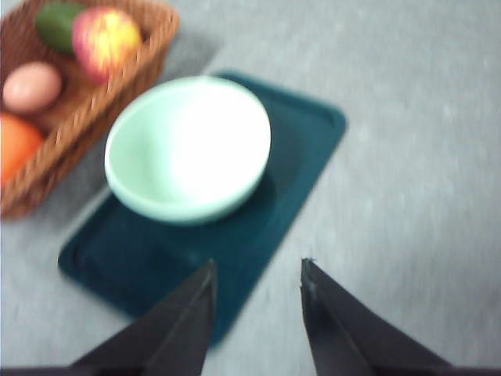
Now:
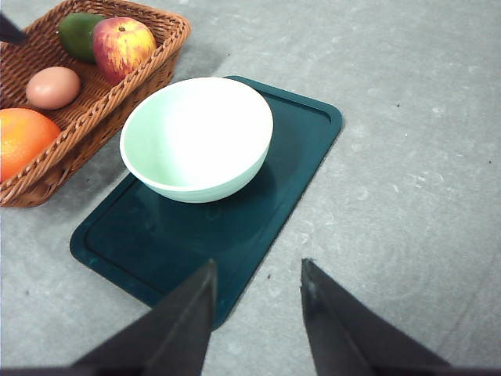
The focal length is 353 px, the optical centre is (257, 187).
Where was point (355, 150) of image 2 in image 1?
[360, 155]
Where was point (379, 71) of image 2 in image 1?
[385, 64]
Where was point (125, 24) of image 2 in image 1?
[107, 17]
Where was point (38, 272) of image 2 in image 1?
[27, 290]
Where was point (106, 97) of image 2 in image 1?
[89, 103]
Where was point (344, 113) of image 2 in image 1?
[347, 114]
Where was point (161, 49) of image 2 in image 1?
[148, 45]
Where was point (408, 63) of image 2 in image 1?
[417, 54]
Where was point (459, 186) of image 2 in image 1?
[470, 196]
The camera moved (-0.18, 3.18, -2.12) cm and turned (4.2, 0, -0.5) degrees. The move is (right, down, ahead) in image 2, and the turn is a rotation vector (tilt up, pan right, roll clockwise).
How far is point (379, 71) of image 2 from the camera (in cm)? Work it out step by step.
Match in image 1: (385, 64)
Lens distortion: small
Corrected for the turn = (385, 64) rotated by (-4.2, 0, 0.5) degrees = (383, 93)
Disparity in y = 93 - 71 = 22 px
Pixels from centre = 93 - 187 = -94 px
Depth = (focal length * move down - pixels from centre * move ahead) / disparity = (353 * 3.18 - (-94) * (-2.12)) / 22 = (1122.54 - 199.28) / 22 = 923.26 / 22 = 42.0 cm
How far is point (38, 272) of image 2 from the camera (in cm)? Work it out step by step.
Match in image 1: (27, 290)
Lens distortion: small
Corrected for the turn = (27, 290) rotated by (-4.2, 0, 0.5) degrees = (20, 317)
Disparity in y = 317 - 272 = 45 px
Pixels from centre = 317 - 187 = 130 px
Depth = (focal length * move down - pixels from centre * move ahead) / disparity = (353 * 3.18 - 130 * (-2.12)) / 45 = (1122.54 - (-275.6)) / 45 = 1398.14 / 45 = 31.1 cm
